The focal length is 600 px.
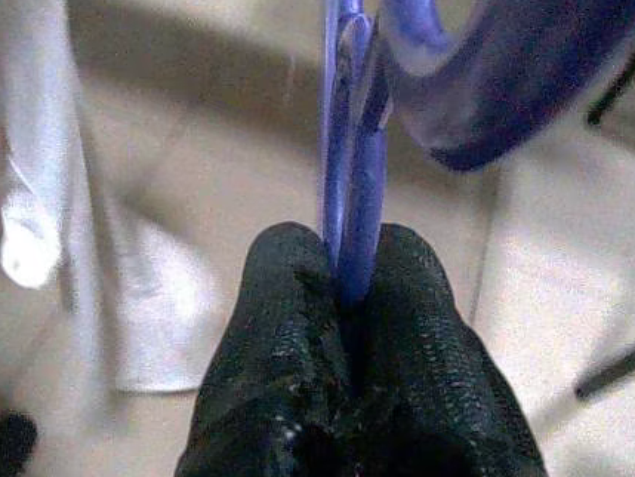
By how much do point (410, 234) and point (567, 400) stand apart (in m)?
0.909

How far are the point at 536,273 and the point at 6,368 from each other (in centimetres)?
81.0

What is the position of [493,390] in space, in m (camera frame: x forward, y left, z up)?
(0.063, -0.018, -0.016)

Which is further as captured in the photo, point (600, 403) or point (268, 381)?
point (600, 403)

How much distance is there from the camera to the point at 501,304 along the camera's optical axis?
0.965m

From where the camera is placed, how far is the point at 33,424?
0.714 meters

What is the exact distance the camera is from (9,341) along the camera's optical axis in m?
0.797

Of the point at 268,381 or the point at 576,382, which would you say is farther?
the point at 576,382

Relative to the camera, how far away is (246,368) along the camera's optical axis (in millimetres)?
62

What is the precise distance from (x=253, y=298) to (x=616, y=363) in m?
0.909

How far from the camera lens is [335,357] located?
6.6cm

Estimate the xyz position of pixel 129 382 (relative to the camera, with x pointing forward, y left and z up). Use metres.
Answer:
(0.780, 0.247, -0.189)

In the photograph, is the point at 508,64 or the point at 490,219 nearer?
the point at 508,64

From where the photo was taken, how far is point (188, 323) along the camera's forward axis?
2.707 feet

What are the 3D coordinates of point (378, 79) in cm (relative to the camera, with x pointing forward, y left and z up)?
(6.4, -0.6, 1.7)

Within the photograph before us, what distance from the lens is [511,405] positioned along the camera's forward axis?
0.210 feet

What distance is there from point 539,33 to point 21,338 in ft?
2.875

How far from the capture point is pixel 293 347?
63 millimetres

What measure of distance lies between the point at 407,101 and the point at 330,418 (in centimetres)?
3.2

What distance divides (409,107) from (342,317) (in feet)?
0.101

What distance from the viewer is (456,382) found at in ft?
0.203
